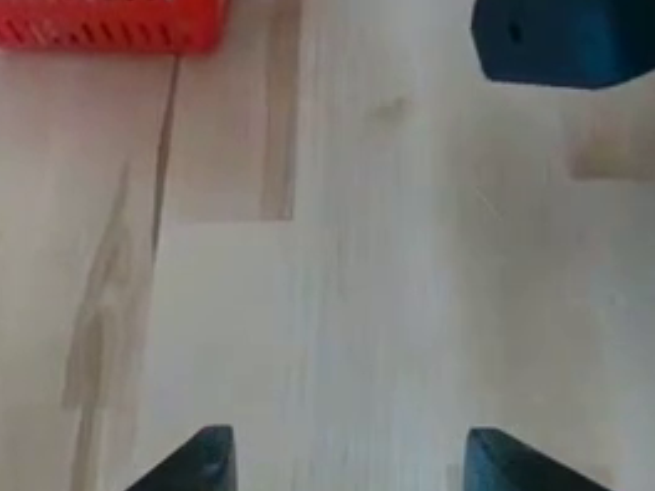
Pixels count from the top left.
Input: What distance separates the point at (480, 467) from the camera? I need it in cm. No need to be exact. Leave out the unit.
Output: 10
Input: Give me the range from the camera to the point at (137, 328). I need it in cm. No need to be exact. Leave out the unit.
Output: 24
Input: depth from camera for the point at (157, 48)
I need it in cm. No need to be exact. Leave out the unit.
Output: 29
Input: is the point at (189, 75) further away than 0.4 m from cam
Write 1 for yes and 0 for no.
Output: 0
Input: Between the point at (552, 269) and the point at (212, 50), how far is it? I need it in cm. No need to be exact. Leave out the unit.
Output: 14
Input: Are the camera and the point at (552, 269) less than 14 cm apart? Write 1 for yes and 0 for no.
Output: 0
